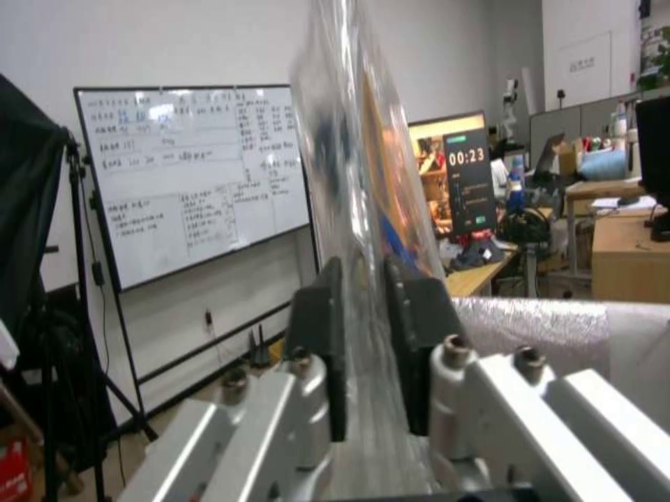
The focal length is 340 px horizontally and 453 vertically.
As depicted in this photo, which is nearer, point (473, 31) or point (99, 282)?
point (99, 282)

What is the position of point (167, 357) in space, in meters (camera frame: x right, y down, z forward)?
(-1.055, 0.512, 2.163)

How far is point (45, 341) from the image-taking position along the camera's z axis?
128.8 cm

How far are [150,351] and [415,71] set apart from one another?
113.54 inches

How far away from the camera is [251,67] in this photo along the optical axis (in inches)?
91.72

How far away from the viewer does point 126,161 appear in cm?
184.4

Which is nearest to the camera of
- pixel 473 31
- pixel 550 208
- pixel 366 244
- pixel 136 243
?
pixel 366 244

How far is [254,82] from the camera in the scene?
2.353m

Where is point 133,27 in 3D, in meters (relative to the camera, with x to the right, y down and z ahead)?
(-1.105, -0.931, 1.873)

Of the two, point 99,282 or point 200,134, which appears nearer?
point 99,282

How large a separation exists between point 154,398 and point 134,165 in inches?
42.16

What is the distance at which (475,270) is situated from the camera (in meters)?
1.183

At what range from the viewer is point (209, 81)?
7.082 feet

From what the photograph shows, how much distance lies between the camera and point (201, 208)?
2119mm

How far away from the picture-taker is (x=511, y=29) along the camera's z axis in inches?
174.96

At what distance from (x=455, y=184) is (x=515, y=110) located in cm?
347.3

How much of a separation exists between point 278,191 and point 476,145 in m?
1.507

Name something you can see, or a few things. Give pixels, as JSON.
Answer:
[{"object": "clear container", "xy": [355, 181]}]
